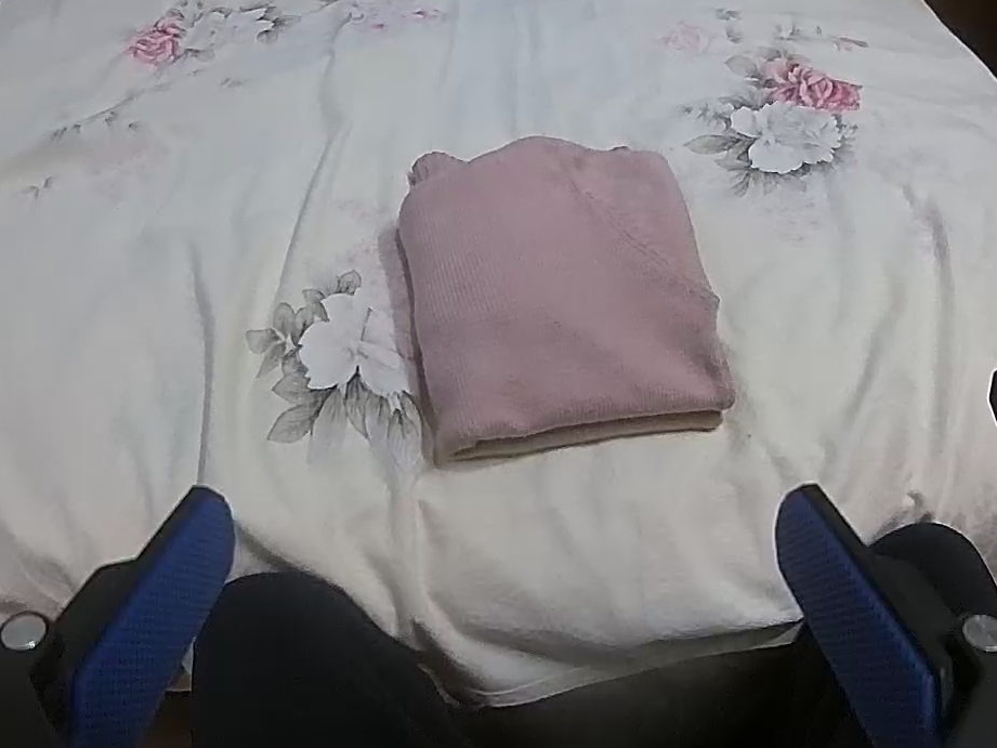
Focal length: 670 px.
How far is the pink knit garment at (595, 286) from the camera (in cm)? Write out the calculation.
Physical size ≈ 21.9 cm
Edges: (412, 314), (703, 270)
Size in pixels = √((703 - 412)² + (314 - 270)²) = 294 px
Depth = focal length × physical size / size in pixels = 670 × 21.9 / 294 = 49.9 cm
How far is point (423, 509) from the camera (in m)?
0.417
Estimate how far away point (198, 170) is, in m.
0.581
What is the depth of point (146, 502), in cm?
39.1
